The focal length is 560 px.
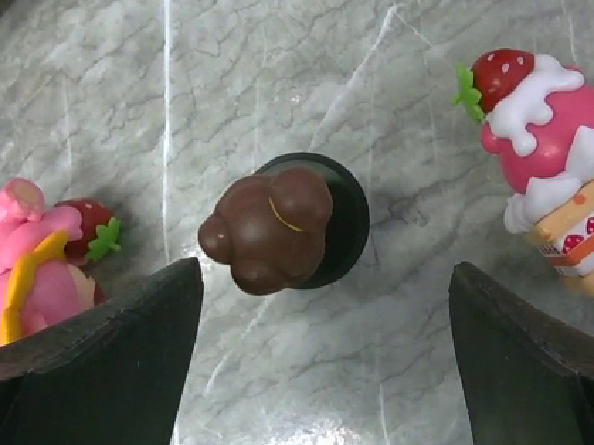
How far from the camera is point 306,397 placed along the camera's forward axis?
195mm

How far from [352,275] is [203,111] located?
8.0 cm

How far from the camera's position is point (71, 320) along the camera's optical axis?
0.106 meters

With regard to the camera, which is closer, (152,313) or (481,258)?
(152,313)

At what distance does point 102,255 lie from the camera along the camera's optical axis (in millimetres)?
213

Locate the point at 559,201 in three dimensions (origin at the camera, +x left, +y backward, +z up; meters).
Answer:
(-0.067, -0.138, 0.005)

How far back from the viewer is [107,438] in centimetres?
9.8

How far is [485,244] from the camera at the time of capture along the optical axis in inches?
7.08

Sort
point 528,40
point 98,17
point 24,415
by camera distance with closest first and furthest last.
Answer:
point 24,415
point 528,40
point 98,17

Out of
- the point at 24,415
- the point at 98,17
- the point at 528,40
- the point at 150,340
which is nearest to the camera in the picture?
the point at 24,415

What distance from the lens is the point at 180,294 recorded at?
0.450ft

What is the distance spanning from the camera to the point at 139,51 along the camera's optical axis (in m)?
0.211

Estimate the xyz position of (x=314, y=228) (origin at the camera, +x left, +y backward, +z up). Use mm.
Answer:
(-4, -141, -2)

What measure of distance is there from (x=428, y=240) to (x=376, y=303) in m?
0.028

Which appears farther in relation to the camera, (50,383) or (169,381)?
(169,381)

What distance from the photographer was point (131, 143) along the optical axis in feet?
0.693

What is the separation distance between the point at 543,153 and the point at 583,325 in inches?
2.54

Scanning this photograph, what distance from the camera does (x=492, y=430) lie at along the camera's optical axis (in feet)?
0.344

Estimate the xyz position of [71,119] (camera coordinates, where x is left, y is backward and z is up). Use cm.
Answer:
(8.5, -21.7, 3.9)

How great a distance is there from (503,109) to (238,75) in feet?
0.315

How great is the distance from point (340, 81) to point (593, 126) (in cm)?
8.5

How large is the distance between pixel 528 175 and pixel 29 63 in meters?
0.190

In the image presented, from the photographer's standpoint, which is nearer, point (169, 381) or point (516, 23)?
point (169, 381)
